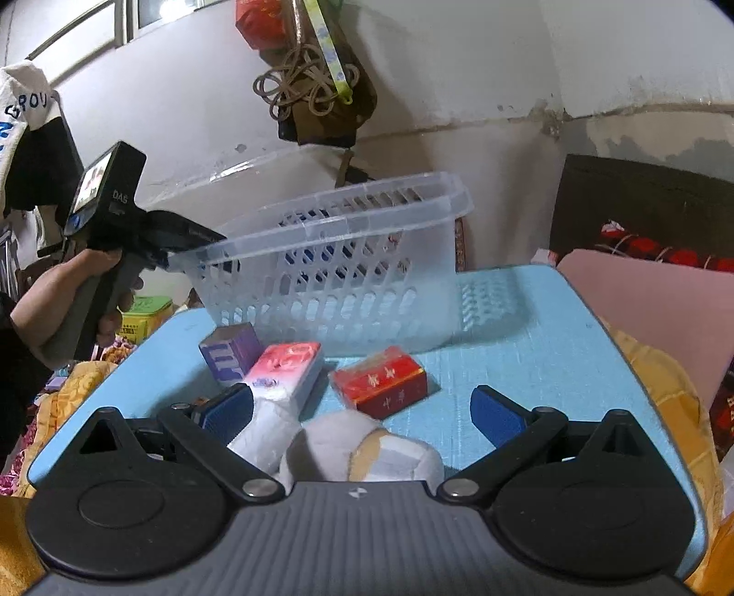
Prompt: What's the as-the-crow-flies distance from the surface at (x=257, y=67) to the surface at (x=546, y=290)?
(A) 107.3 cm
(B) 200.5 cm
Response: (A)

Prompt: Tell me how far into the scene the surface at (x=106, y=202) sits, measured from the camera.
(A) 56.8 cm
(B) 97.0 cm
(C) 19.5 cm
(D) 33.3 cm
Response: (C)

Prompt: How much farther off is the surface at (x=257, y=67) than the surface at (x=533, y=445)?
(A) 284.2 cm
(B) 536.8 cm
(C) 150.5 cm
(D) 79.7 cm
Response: (D)

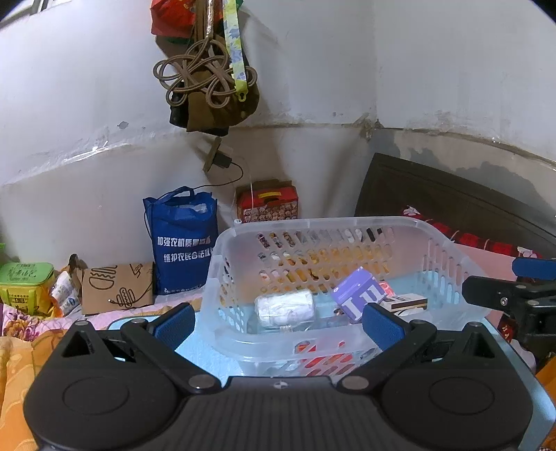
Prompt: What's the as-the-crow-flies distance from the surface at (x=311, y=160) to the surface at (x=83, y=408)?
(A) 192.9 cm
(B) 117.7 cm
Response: (B)

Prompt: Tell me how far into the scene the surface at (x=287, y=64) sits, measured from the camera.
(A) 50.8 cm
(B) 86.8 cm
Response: (B)

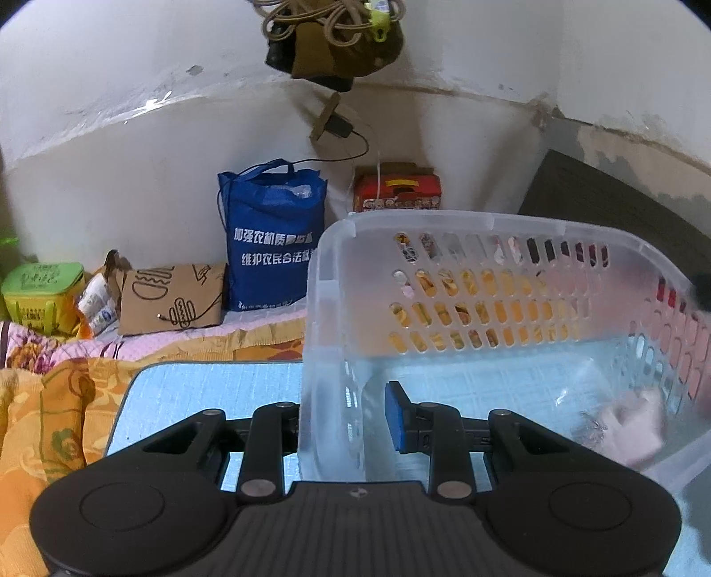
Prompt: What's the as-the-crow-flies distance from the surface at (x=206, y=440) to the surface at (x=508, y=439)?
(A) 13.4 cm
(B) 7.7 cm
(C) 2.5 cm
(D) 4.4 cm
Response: (B)

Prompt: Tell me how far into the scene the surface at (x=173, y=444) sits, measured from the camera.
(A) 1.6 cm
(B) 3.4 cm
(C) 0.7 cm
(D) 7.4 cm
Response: (D)

